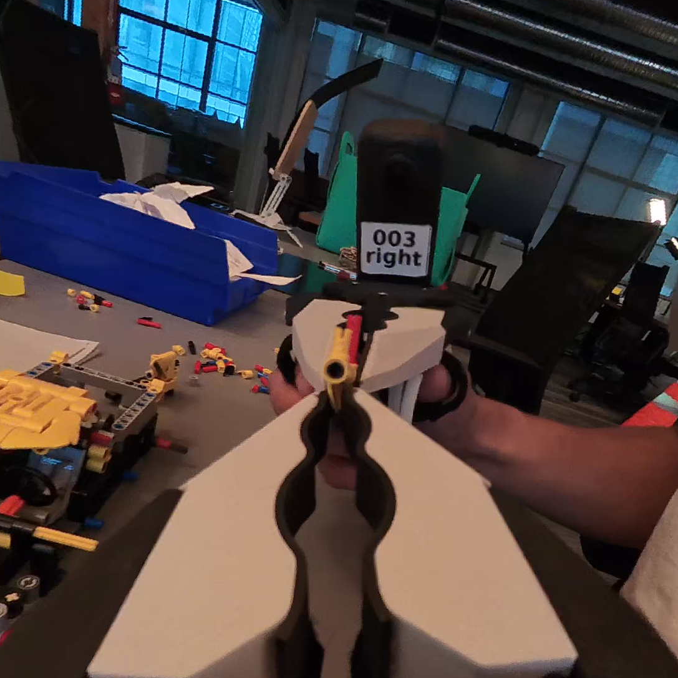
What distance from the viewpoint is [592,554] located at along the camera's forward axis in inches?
16.66

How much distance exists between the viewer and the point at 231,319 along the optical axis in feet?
2.171

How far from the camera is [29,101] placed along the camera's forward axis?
4.360 feet

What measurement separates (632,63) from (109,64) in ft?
15.060

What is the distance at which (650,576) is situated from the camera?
0.294m

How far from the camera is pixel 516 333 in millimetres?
1377

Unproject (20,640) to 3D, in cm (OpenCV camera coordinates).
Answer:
(-4.3, 4.1, 6.1)

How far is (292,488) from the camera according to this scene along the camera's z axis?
0.093 m

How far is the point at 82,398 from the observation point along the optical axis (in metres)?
0.247

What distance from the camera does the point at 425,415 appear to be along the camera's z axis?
25.1 centimetres

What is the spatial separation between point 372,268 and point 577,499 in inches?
8.94

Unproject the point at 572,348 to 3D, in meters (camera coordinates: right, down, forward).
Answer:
(2.261, 0.141, 4.904)
